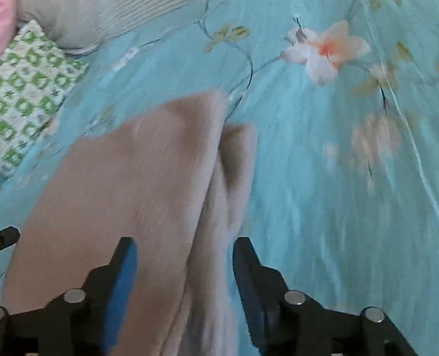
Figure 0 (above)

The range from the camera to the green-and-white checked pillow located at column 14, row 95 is 46 centimeters.
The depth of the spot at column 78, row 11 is 48 centimeters.
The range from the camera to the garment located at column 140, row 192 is 19 centimeters.
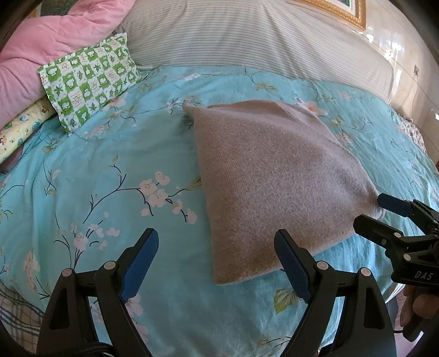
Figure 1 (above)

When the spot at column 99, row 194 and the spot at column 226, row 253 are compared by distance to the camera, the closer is the spot at column 226, row 253.
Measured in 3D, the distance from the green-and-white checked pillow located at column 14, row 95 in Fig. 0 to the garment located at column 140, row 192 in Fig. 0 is 50 centimeters.
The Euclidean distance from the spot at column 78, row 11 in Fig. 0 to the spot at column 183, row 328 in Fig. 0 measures 63 centimeters.
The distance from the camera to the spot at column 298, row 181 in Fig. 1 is 15 centimeters.
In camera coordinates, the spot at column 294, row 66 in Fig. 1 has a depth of 48 centimeters.
